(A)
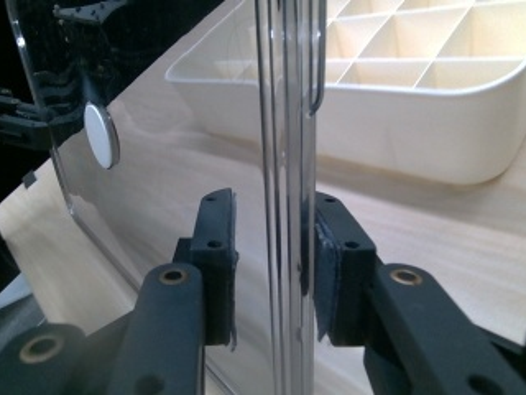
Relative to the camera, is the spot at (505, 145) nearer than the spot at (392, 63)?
yes
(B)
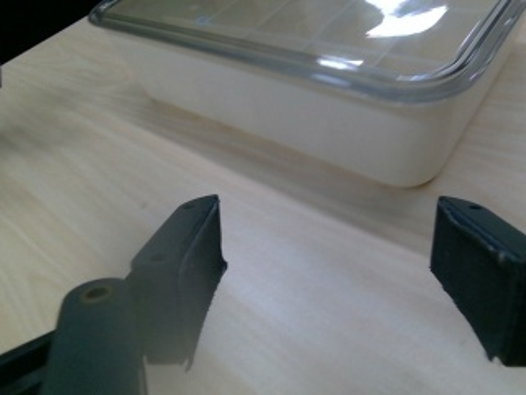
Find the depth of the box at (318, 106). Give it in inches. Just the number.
7.6
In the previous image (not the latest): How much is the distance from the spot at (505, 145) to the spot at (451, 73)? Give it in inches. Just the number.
2.5
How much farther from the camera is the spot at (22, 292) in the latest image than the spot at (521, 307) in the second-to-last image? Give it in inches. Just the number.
2.6
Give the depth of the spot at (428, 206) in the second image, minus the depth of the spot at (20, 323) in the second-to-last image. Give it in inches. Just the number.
-41.6
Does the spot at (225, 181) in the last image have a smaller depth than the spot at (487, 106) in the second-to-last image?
no
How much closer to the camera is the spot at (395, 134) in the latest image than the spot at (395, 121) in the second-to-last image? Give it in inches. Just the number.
1.4
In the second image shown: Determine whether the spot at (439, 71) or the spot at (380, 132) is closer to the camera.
spot at (439, 71)
